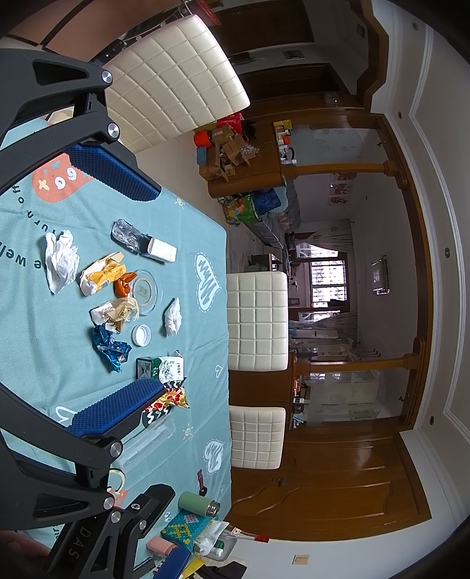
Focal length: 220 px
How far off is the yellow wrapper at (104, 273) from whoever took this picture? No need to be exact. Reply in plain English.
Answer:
I'd estimate 30 cm.
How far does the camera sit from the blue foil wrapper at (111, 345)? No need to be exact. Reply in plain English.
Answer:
The blue foil wrapper at (111, 345) sits about 29 cm away.
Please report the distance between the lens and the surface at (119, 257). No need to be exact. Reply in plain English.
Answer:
About 32 cm from the camera.
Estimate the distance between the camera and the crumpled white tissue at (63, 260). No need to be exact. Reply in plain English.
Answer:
It's roughly 23 cm from the lens.
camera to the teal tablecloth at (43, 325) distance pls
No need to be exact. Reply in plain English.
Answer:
It's 21 cm away.
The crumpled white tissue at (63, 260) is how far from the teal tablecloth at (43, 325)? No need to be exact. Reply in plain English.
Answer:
It's about 9 cm.
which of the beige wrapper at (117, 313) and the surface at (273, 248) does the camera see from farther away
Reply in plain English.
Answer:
That would be the surface at (273, 248).
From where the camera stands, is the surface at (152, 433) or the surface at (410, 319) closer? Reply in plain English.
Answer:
The surface at (152, 433), I think.
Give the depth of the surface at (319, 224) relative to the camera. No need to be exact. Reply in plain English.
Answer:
About 501 cm from the camera.
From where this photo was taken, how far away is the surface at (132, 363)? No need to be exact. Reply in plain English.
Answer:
I'd estimate 36 cm.
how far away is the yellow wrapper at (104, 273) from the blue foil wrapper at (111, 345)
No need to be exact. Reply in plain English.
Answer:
It comes to 11 cm.
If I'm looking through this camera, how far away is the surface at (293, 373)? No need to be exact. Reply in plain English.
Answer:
It's 196 cm away.
